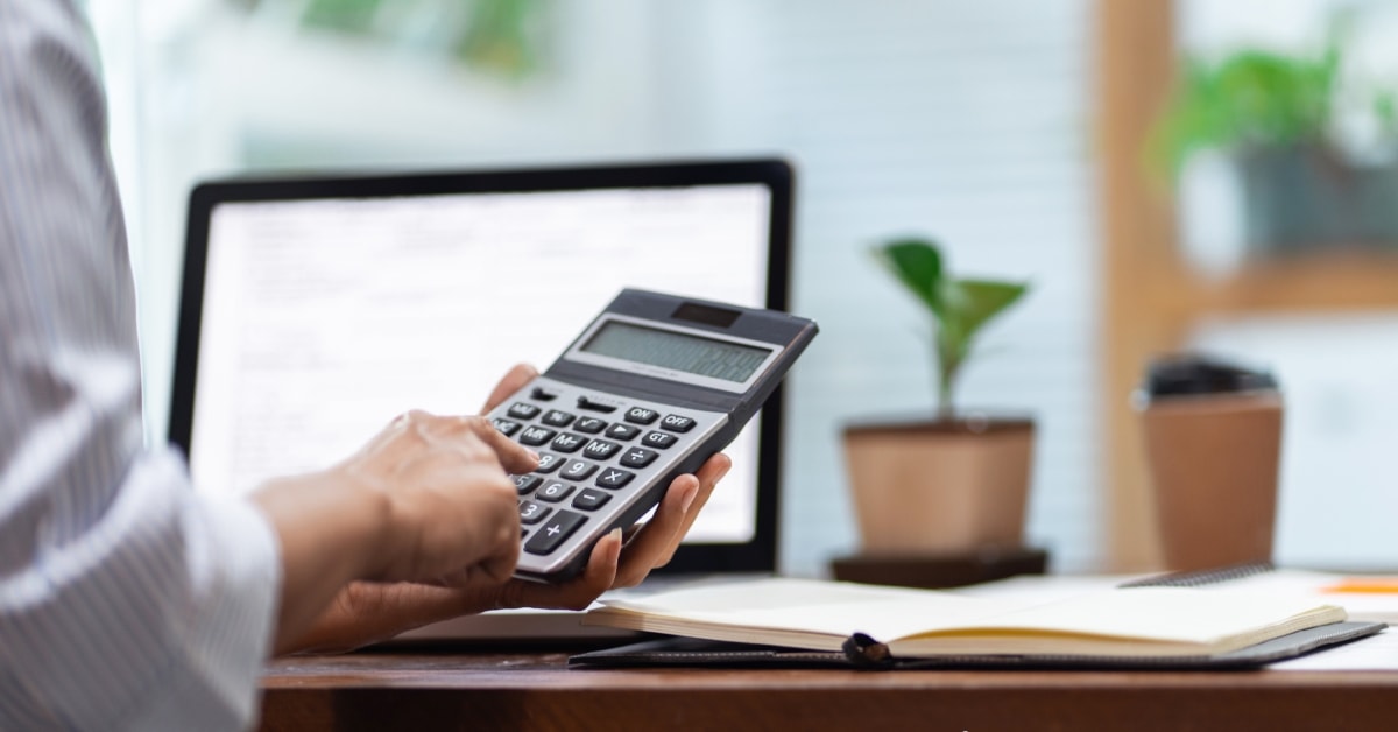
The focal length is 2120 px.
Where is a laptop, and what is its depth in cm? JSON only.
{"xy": [459, 318], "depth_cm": 107.2}
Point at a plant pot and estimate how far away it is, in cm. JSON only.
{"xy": [939, 483], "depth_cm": 112.1}
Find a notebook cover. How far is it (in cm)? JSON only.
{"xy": [953, 661], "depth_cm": 73.7}
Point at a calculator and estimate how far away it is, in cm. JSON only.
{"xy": [636, 415], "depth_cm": 83.8}
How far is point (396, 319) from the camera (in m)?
1.076
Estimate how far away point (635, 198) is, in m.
1.074
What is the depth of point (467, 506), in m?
0.707
